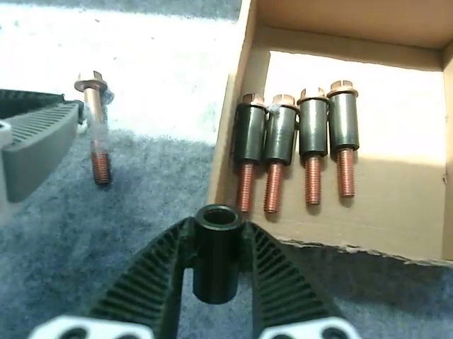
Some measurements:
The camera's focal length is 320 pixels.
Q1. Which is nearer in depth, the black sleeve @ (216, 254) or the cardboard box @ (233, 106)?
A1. The black sleeve

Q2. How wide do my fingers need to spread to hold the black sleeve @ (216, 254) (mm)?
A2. 15 mm

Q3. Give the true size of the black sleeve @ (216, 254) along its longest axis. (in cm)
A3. 3.6 cm

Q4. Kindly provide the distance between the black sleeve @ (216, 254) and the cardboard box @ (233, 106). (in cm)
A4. 9.4 cm

